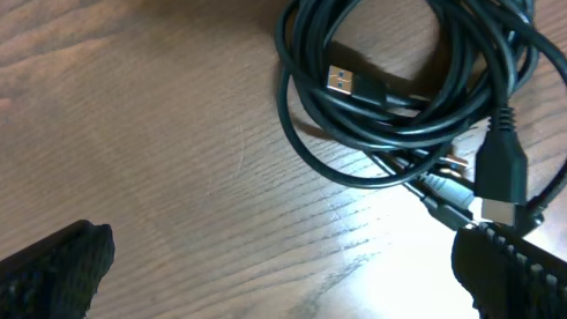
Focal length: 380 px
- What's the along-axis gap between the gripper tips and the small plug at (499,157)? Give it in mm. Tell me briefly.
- About 67 millimeters.
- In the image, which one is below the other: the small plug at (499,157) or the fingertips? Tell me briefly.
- In the image, the fingertips are below the small plug at (499,157).
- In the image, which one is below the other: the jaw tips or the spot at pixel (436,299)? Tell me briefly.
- The spot at pixel (436,299) appears below the jaw tips in the image.
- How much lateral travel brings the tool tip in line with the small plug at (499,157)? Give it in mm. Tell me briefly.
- Close to 94 millimeters right.
